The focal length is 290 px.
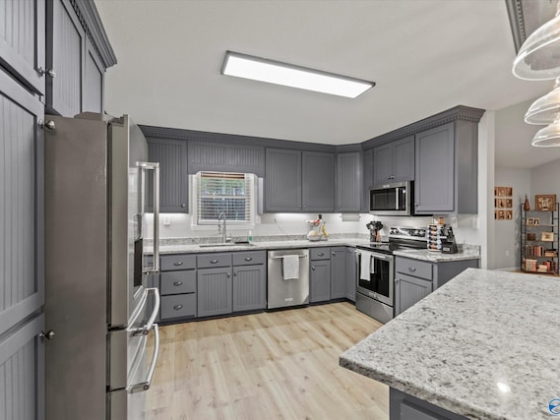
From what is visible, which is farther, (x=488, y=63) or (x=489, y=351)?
(x=488, y=63)

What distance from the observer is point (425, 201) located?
343cm

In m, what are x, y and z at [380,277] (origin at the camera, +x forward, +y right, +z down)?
(3.59, 1.27, 0.86)

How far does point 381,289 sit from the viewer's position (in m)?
3.57

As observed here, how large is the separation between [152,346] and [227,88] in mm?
2657

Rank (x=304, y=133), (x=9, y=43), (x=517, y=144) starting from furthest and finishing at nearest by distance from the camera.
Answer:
(x=517, y=144) → (x=304, y=133) → (x=9, y=43)

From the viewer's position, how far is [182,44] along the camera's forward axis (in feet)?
6.28

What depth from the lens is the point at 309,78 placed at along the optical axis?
7.53 ft

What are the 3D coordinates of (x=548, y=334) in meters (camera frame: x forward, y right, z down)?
(0.91, 0.89, 0.41)

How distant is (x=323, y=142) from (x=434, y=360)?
13.4 ft

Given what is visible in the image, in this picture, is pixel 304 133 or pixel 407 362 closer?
pixel 407 362

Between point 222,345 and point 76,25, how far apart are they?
2.80 metres

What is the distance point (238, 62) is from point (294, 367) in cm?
253

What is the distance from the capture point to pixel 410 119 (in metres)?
3.39

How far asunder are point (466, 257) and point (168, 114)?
11.8 ft

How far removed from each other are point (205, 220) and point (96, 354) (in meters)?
3.04

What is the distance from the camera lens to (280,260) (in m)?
3.99

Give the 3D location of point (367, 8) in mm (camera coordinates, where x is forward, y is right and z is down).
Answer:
(1519, 468, -1073)

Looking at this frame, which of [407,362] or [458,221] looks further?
[458,221]

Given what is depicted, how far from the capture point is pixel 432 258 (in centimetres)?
289

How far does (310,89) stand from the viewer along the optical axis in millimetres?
2479

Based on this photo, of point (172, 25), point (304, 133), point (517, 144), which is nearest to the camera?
point (172, 25)

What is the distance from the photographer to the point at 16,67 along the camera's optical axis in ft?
3.09
